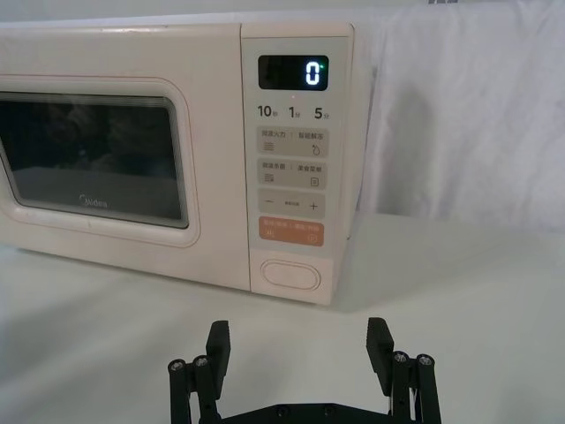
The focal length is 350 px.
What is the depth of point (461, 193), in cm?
58.6
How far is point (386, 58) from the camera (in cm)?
54.1
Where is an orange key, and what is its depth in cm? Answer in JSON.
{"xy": [291, 231], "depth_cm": 30.8}
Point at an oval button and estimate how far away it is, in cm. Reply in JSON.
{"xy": [291, 275], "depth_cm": 32.7}
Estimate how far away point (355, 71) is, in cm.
26.6
